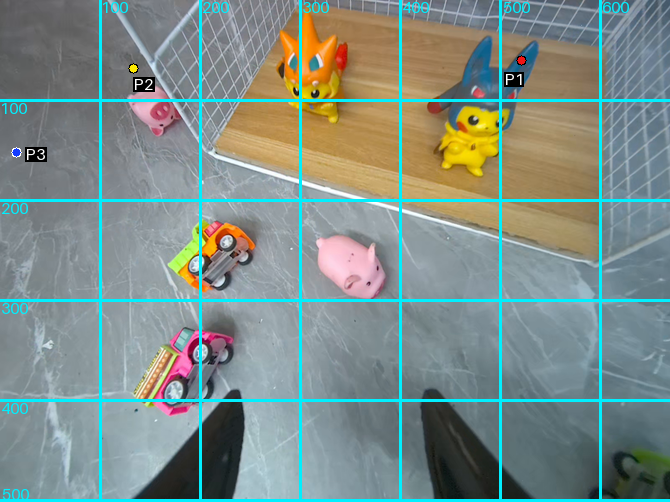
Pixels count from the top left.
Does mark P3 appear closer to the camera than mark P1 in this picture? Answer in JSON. {"value": false}
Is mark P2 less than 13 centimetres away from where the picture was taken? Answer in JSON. {"value": false}
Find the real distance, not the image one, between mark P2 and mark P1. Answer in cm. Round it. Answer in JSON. {"value_cm": 36}
